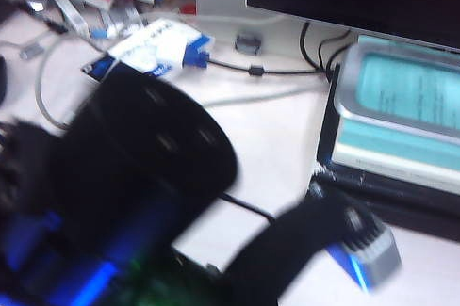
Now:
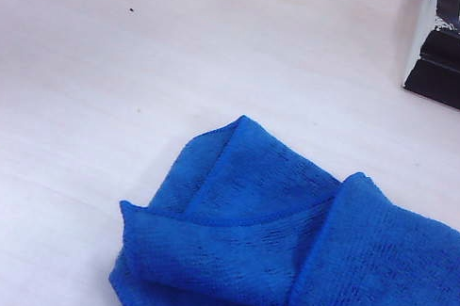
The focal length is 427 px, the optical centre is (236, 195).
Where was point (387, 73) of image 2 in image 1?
[295, 192]
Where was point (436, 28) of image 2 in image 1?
[316, 172]
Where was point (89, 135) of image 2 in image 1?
hidden
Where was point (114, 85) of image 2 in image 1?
hidden
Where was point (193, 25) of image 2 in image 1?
hidden
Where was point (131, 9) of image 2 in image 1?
hidden
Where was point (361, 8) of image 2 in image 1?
[279, 129]
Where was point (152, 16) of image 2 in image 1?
hidden
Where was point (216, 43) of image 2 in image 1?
hidden
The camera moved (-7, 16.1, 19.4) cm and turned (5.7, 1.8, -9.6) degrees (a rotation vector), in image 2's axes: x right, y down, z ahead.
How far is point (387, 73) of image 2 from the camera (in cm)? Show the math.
Match in image 1: (295, 192)
Lens distortion: small
Without the rotation = (295, 192) rotated by (-5.7, -1.8, 9.6) degrees = (278, 243)
Parallax in y = 243 - 73 = 170 px
Pixels from centre = 243 - 195 = 48 px
Depth = (focal length * move down - pixels from centre * move ahead) / parallax = (427 * 16.1 - 48 * 19.4) / 170 = (6874.7 - 931.2) / 170 = 5943.5 / 170 = 35.0 cm
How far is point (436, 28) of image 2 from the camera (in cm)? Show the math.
Match in image 1: (316, 172)
Lens distortion: small
Without the rotation = (316, 172) rotated by (-5.7, -1.8, 9.6) degrees = (301, 227)
Parallax in y = 227 - 28 = 199 px
Pixels from centre = 227 - 195 = 32 px
Depth = (focal length * move down - pixels from centre * move ahead) / parallax = (427 * 16.1 - 32 * 19.4) / 199 = (6874.7 - 620.8) / 199 = 6253.9 / 199 = 31.4 cm
